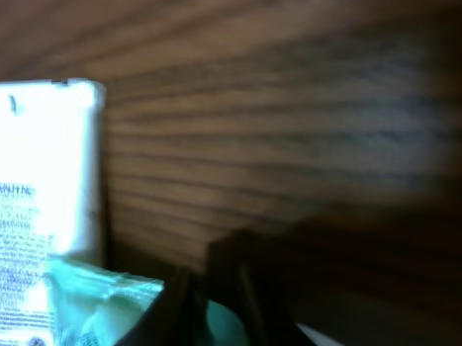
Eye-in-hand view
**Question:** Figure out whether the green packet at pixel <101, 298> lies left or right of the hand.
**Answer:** left

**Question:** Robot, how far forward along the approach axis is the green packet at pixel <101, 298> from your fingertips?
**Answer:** 0.2 in

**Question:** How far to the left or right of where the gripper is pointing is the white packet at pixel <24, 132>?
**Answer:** 2.9 in to the left

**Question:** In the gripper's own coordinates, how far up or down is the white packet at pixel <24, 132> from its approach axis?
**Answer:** 1.2 in up

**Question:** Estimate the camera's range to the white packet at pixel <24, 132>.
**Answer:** 4.9 in

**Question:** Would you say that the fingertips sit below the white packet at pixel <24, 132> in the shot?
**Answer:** yes

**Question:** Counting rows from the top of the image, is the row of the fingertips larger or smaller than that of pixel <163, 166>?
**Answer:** larger

